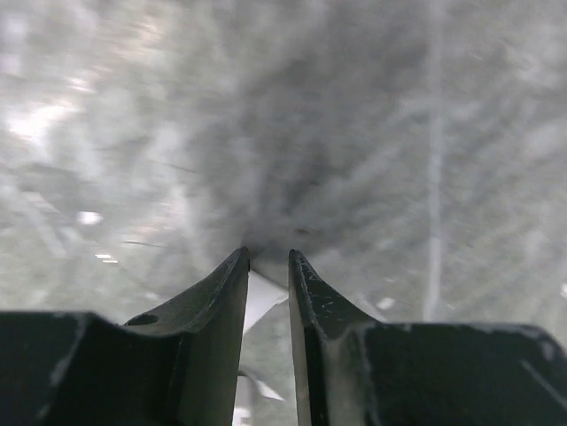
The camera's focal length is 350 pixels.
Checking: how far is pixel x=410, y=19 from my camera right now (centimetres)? 11.4 centimetres
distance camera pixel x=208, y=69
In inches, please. 4.5 inches
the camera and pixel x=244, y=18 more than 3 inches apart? Yep
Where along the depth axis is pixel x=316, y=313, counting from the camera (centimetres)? 8.4 centimetres
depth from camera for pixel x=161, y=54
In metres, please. 0.110 metres
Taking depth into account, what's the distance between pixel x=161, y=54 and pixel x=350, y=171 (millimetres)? 79 millimetres
